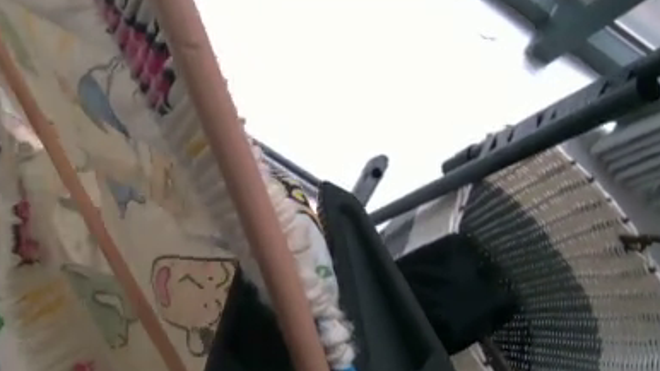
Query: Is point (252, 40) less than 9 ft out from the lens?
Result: Yes
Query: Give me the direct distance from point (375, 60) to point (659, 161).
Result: 2.2 ft
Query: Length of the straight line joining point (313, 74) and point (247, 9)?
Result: 0.7 ft
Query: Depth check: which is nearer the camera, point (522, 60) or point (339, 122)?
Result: Point (339, 122)
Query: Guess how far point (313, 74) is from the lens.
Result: 4.1 ft
